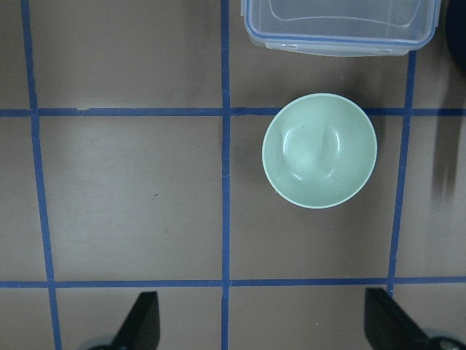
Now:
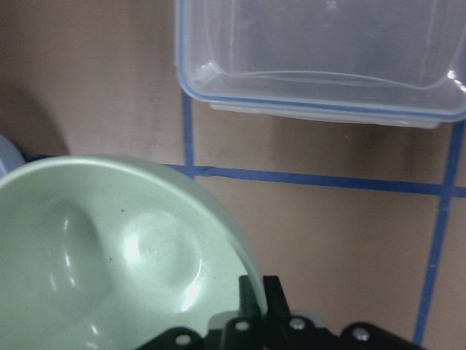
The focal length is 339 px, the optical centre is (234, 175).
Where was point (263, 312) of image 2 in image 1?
on the gripper
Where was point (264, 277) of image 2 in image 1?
on the gripper
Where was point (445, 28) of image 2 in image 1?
out of view
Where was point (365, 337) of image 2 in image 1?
on the gripper
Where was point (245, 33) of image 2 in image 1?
out of view
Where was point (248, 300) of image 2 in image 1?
on the gripper
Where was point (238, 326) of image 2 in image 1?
on the gripper
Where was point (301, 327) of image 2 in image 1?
on the gripper
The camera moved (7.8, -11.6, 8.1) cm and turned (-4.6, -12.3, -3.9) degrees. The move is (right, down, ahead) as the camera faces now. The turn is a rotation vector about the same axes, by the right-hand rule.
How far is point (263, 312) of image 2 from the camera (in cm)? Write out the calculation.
Match in image 1: it moves with the camera, so can't triangulate
Estimated depth: about 12.9 cm
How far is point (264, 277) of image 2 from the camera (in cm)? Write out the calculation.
Match in image 1: it moves with the camera, so can't triangulate
Estimated depth: about 15.6 cm
